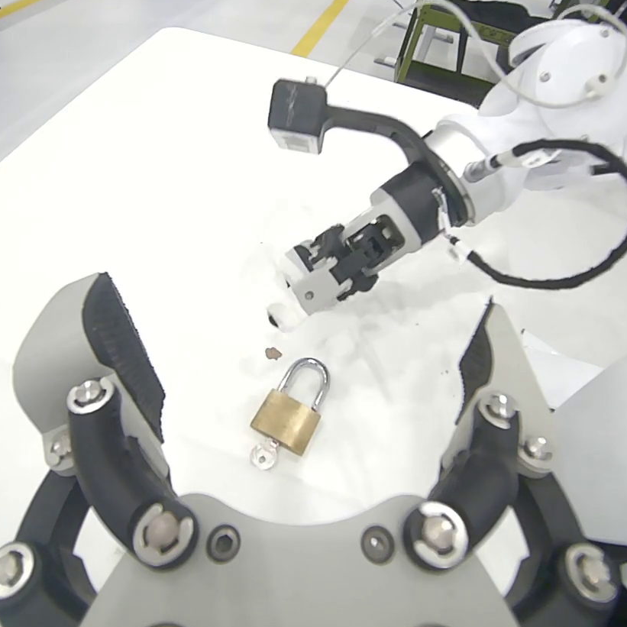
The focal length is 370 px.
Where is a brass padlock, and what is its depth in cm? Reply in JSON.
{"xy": [287, 422], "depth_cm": 27.4}
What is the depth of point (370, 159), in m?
0.50
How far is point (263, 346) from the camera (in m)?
0.32
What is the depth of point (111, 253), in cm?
34.6
